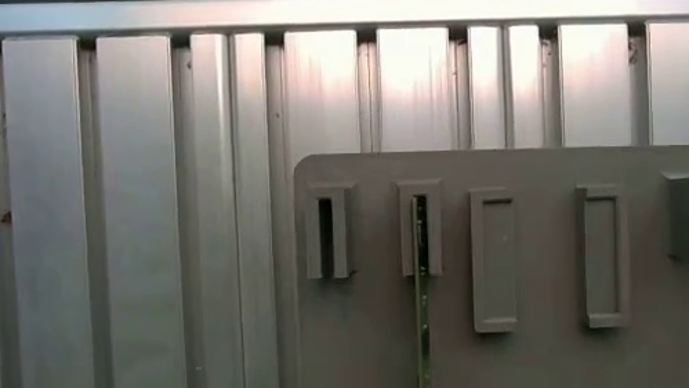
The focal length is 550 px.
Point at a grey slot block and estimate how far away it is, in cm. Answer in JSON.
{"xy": [492, 207], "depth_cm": 22.3}
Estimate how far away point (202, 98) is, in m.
0.235
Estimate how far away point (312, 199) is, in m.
0.207
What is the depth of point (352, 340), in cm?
23.1
